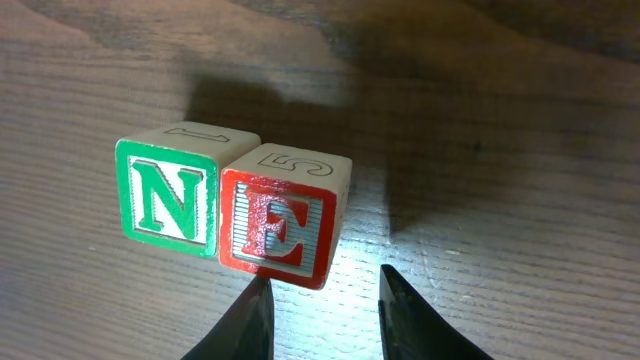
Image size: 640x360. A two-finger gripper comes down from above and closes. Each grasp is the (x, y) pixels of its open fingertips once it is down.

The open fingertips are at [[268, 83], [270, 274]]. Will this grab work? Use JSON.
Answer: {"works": true}

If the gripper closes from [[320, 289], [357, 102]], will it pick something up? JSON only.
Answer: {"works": true}

